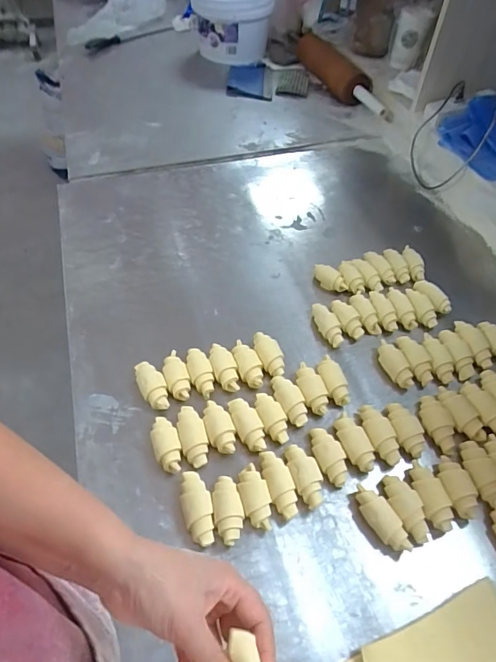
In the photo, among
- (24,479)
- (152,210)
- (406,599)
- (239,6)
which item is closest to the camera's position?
(24,479)

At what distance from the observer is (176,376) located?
0.61 meters

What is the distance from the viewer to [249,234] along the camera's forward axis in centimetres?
83.6

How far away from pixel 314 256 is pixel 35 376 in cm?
139.1

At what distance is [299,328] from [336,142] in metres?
0.57

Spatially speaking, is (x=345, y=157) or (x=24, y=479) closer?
(x=24, y=479)

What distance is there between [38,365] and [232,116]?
48.76 inches

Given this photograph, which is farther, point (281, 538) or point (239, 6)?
point (239, 6)

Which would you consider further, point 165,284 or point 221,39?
point 221,39

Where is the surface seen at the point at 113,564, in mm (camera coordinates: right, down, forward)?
(-89, 154, 286)

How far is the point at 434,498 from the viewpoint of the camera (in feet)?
1.73

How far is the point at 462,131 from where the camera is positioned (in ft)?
2.89

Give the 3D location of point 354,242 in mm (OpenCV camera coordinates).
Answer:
(204, -170, 832)

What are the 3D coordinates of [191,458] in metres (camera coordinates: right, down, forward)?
(-0.072, 0.163, 0.553)

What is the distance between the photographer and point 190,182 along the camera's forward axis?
94.8cm

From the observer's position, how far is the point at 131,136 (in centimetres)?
100.9

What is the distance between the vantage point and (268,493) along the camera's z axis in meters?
0.52

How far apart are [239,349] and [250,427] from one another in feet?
0.41

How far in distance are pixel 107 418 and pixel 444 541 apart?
0.46 meters

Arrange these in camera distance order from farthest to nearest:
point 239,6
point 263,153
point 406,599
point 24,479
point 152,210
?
point 239,6 → point 263,153 → point 152,210 → point 406,599 → point 24,479

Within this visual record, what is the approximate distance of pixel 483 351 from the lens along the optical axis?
65.2 cm

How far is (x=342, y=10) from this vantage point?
1.17m

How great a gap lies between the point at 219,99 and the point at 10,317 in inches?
47.50
